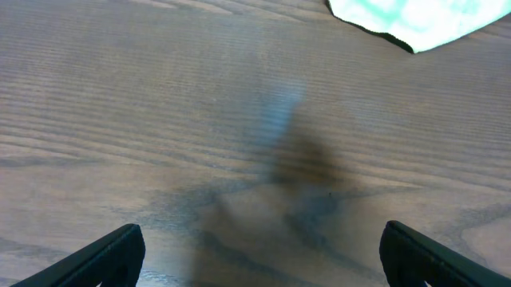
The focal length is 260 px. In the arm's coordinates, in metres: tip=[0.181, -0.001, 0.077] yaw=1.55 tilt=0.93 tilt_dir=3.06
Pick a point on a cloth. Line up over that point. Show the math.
Cloth: at (426, 22)
Where the gripper would land: (244, 254)
Offset right in the picture ≈ 0.194 m
Offset up in the picture ≈ 0.240 m
Picture right, in the arm's axes = (cos(yaw), sin(yaw)) = (cos(1.55), sin(1.55)) = (0.021, 1.000)
Picture up, in the arm's axes = (-sin(yaw), cos(yaw)) = (-1.000, 0.021)
Move = offset right × picture right + offset up × picture up = 0.194 × (0.021, 1.000) + 0.240 × (-1.000, 0.021) = (-0.236, 0.199) m
New position = tip + move = (0.181, -0.001) + (-0.236, 0.199) = (-0.055, 0.198) m
Length of the move = √((-0.236)² + 0.199²) = 0.309 m
Lined up to begin with (within 0.02 m)? 0.309 ≥ 0.02, so no
